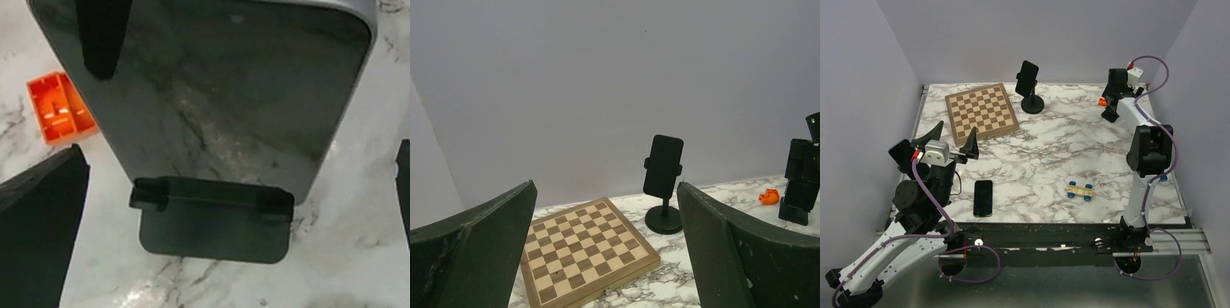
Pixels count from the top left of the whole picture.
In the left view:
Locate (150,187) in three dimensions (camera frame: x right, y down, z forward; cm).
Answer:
(-2.2, 1.3, 22.8)

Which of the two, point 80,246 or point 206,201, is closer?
point 206,201

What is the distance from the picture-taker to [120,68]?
0.427 ft

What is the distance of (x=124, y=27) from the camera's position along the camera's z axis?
11.2 cm

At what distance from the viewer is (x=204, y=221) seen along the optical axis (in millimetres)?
258

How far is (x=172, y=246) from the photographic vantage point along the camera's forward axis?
0.262 meters

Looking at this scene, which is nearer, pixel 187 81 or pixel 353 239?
pixel 187 81

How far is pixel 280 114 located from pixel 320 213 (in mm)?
132

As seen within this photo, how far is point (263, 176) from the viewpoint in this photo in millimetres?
197

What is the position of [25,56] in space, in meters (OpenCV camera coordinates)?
(-0.090, -0.050, 0.280)

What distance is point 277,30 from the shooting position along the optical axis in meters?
0.104

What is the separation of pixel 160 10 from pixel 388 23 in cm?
19.4

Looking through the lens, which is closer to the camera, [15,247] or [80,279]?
[15,247]

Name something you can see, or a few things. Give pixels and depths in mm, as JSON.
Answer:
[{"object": "phone", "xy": [204, 74], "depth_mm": 128}]

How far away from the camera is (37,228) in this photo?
0.125 meters

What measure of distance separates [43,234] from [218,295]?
15.0 cm

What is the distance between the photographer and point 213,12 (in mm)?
102

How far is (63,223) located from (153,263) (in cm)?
13.2
